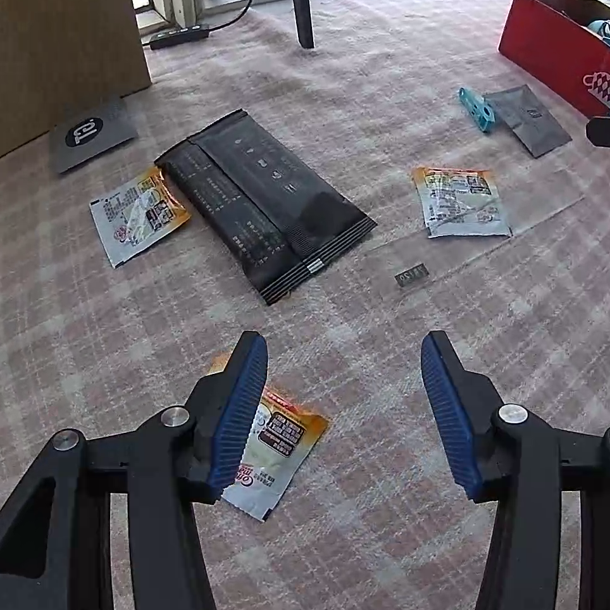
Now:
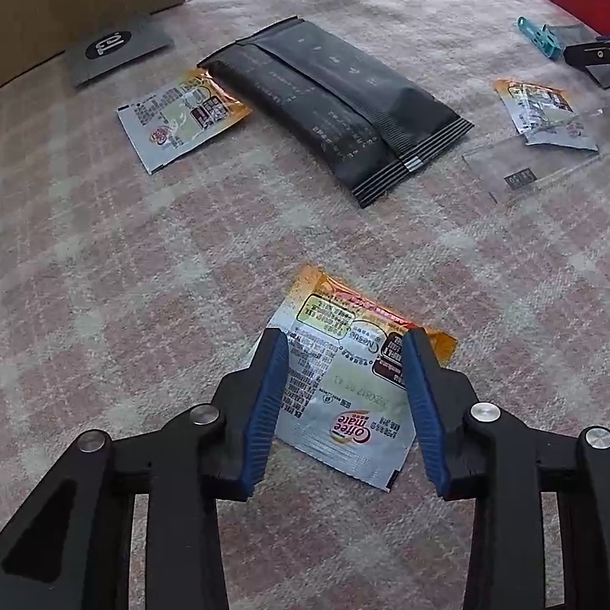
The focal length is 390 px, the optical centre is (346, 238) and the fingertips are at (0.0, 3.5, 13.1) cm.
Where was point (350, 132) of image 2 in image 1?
[262, 241]
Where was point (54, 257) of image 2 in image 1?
[45, 330]
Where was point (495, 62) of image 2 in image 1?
[420, 146]
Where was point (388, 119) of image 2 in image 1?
[298, 225]
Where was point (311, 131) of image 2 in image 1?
[231, 240]
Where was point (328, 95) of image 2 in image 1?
[249, 203]
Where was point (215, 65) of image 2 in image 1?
[166, 166]
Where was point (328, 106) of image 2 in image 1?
[247, 215]
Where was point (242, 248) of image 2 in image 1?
[177, 336]
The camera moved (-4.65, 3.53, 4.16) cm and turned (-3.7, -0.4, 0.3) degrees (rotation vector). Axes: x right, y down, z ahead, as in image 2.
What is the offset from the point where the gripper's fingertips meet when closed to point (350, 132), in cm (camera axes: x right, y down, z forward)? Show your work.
In image 1: (262, 241)
Lens distortion: small
Without the rotation = (262, 241) rotated by (3.7, 0.4, -0.3) degrees = (265, 216)
Shift in x = 265 - 350 = -85 px
Pixels from centre = 265 - 346 = -81 px
Depth = (focal length * move right - pixels from centre * move ahead) / shift = (390 * (-4.65) - (-81) * 4.16) / (-85) = (-1813.5 - (-336.96)) / (-85) = -1476.54 / (-85) = 17.4 cm
Right of the camera = (x - centre x) * depth / focal length = (350 - 346) * 17.4 / 390 = 0.2 cm
Down from the camera = (y - centre y) * depth / focal length = (132 - 238) * 17.4 / 390 = -4.7 cm
From the fingertips = (right, down, depth) - fingertips = (0.2, -4.7, 17.4) - (0.0, 3.5, 13.1) = (0.2, -8.2, 4.3) cm
If I closed now, would that point be between the fingertips? no
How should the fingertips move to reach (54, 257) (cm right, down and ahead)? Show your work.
In image 1: (45, 330)
Lens distortion: too large to triangulate
Depth ≈ 13.6 cm
Right of the camera ≈ -12.8 cm
Down from the camera ≈ 0.8 cm
From the fingertips = (right, down, depth) - fingertips = (-12.8, 0.8, 13.6) - (0.0, 3.5, 13.1) = (-12.8, -2.7, 0.5) cm
If I closed now, would that point be between the fingertips? no
